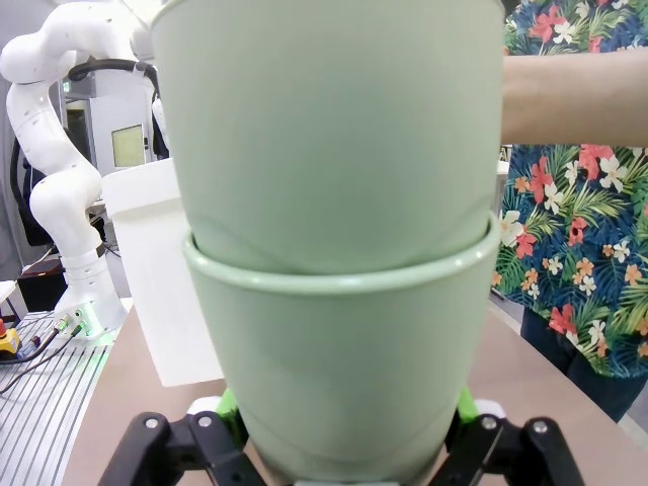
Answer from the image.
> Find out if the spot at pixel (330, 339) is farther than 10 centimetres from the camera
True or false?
False.
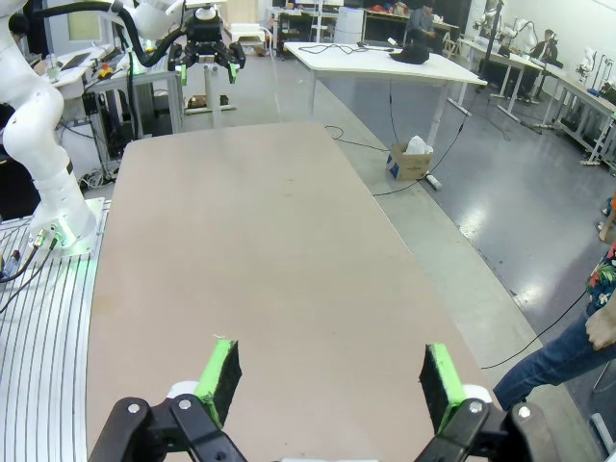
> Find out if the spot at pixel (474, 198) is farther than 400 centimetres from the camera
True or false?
False.
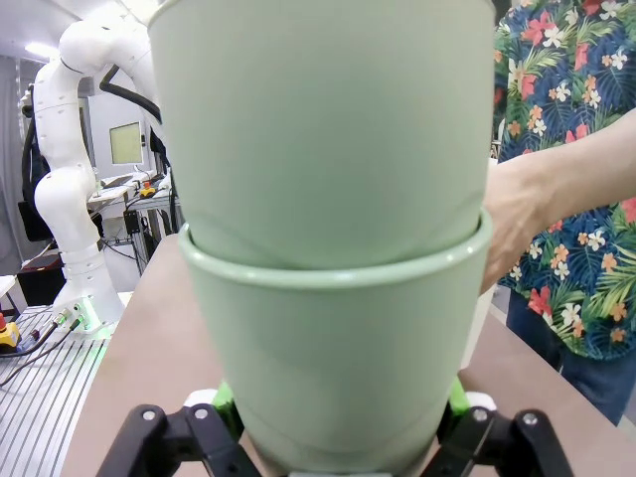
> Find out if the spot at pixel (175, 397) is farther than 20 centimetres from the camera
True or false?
True.
